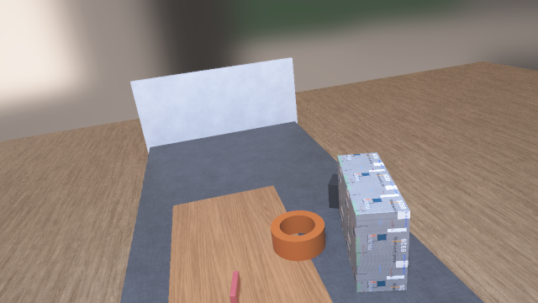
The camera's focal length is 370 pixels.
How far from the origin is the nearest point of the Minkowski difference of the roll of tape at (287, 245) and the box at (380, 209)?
approx. 1.6 in

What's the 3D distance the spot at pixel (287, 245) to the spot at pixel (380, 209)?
approx. 8.9 in

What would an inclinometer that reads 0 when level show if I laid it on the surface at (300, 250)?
approx. 90°

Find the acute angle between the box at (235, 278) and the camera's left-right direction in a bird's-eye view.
approx. 89°

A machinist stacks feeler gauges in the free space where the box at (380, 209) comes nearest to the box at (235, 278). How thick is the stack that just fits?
approx. 8.4 in

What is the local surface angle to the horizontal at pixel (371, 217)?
approx. 88°

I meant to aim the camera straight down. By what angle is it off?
approx. 67°

